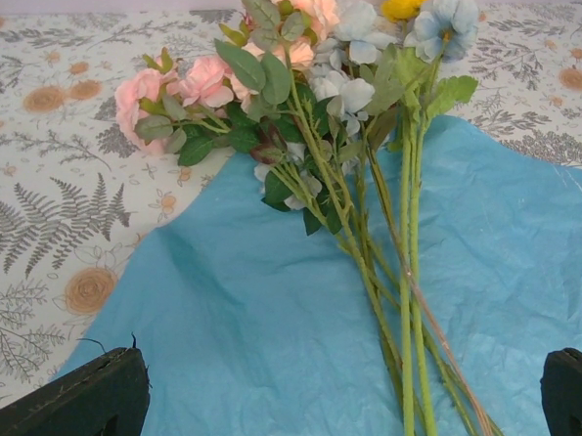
the blue paper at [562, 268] separation from fingertips = 0.35 m
